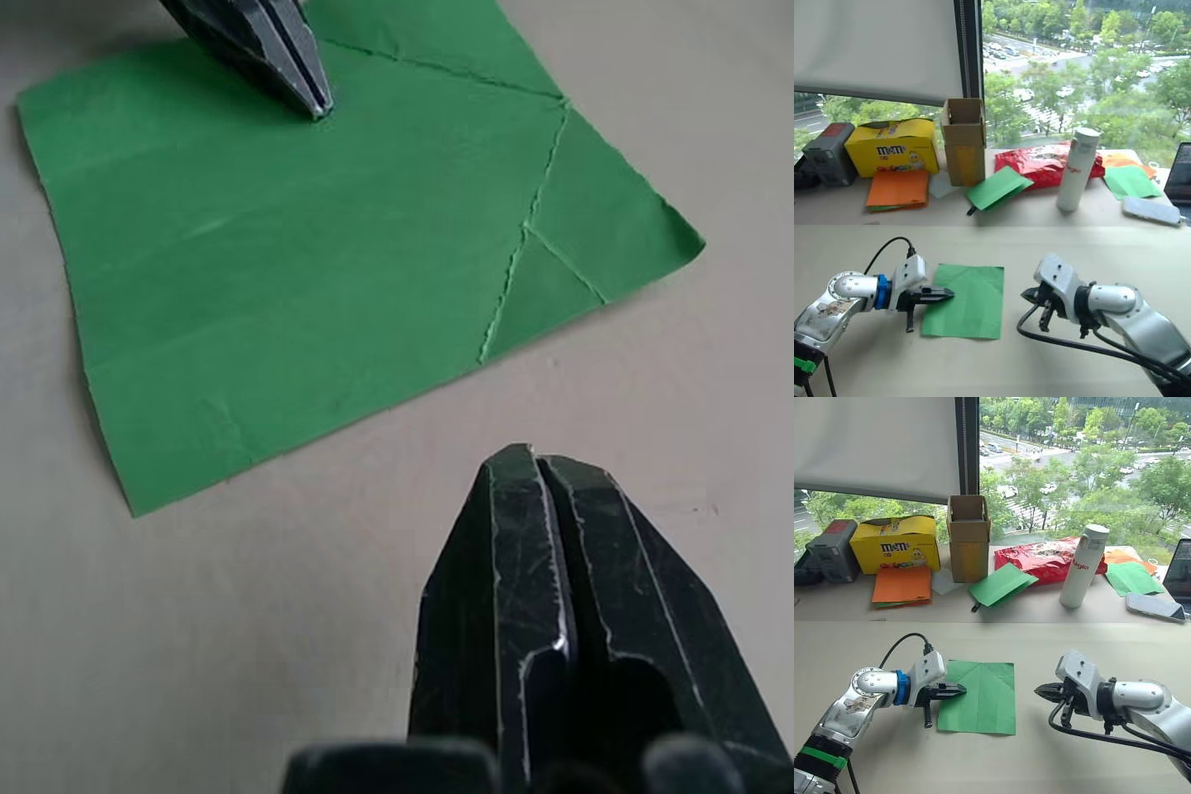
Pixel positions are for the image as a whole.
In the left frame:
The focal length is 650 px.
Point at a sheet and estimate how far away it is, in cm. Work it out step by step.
Pixel: (299, 248)
Endpoints: (73, 307), (563, 94)
Span in pixels = √((563 − 73)² + (307 − 94)²) = 534 px
Physical span ≈ 14.6 cm
Depth = focal length × physical span ÷ span in pixels = 650 × 14.6 ÷ 534 = 17.8 cm
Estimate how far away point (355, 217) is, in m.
0.17
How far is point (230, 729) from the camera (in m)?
0.11
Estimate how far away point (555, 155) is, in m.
0.18
